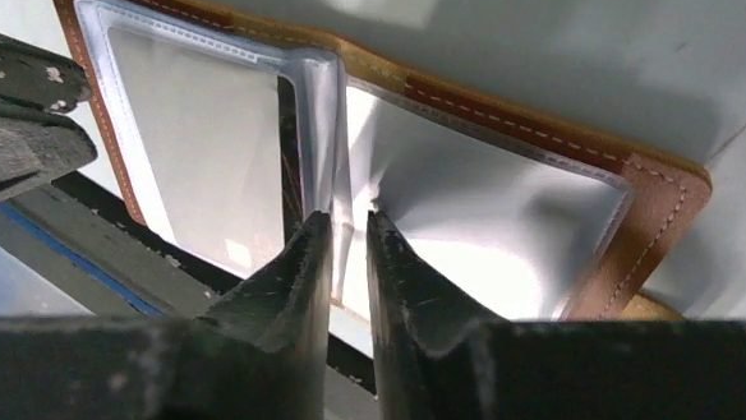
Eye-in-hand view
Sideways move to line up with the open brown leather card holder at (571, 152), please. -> 4.3 cm right.
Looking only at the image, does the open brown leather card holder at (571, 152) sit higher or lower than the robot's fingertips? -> Higher.
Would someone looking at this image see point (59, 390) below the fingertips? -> Yes.
